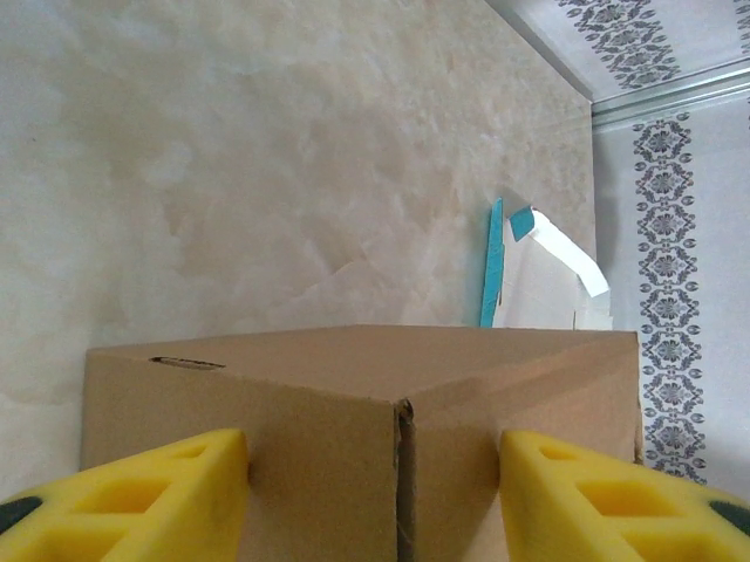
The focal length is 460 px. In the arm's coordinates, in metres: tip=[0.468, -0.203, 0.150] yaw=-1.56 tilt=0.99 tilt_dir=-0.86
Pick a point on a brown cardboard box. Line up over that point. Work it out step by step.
Brown cardboard box: pixel (373, 424)
Where the gripper would land: (371, 452)
Error right in the image ≈ -0.016 m
Error up in the image ≈ 0.009 m
Image right, in the arm's axes = (cos(yaw), sin(yaw)) = (cos(-1.56), sin(-1.56)) = (0.011, -1.000)
Image up, in the arm's axes = (-sin(yaw), cos(yaw)) = (1.000, 0.011)
Move = error right × image right + error up × image up = -0.016 × (0.011, -1.000) + 0.009 × (1.000, 0.011) = (0.009, 0.016) m
Target = tip + move = (0.468, -0.203) + (0.009, 0.016) = (0.477, -0.187) m
Distance to move = √(0.009² + 0.016²) = 0.018 m
Already lined up (within 0.02 m)? 0.018 < 0.02, so yes
